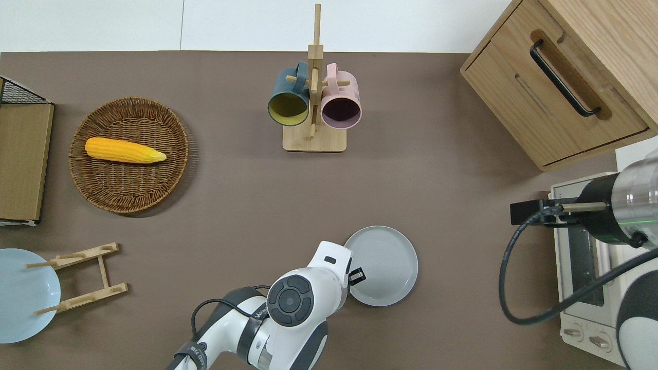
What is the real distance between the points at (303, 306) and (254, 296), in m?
0.128
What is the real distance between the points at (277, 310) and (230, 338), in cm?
11.0
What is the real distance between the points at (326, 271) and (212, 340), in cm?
20.7
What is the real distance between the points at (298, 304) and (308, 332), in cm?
5.7
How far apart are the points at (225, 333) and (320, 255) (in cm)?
20.4
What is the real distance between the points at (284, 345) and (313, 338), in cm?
4.5
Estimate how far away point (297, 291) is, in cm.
50.3
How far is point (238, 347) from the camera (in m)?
0.546
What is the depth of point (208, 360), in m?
0.514
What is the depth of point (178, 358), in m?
0.481
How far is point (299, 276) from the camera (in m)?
0.519
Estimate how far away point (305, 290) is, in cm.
50.4
